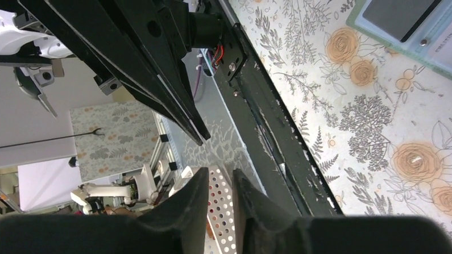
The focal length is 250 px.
How far does the card holder at (431, 45) sit to either side of the jaws, in centimeters? Use a full sentence.
The horizontal offset in the image from the tool tip to the card holder at (431, 45) is 17.8 centimeters right.
Along the gripper's pointing direction, would the card holder at (431, 45) lie beyond a 6 centimeters advance?
Yep
So is the dark grey card left of the fingers, or right of them? Use a full sentence.
To center on the dark grey card, the arm must translate right.
